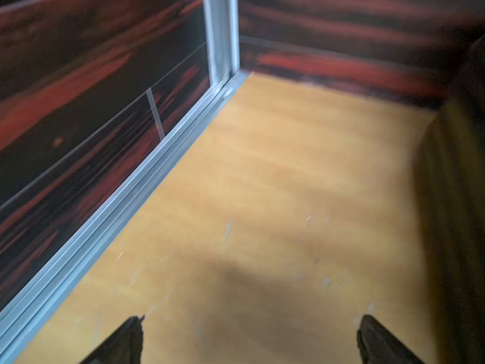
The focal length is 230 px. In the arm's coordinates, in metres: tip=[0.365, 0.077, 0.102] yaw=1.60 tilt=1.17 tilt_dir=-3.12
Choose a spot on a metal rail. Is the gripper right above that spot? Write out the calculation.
Metal rail: pixel (121, 215)
Where the gripper would land: (237, 357)
Offset right in the image ≈ -0.139 m
Offset up in the image ≈ 0.137 m
Image right, in the arm's axes = (cos(yaw), sin(yaw)) = (cos(1.60), sin(1.60)) = (-0.029, 1.000)
Image up, in the arm's axes = (-sin(yaw), cos(yaw)) = (-1.000, -0.029)
Move = offset right · image right + offset up · image up = -0.139 · (-0.029, 1.000) + 0.137 · (-1.000, -0.029) = (-0.133, -0.143) m
Target = tip + move = (0.365, 0.077) + (-0.133, -0.143) = (0.232, -0.066) m
Length of the move = √((-0.133)² + (-0.143)²) = 0.195 m
Lined up (within 0.02 m)? 0.195 ≥ 0.02, so no
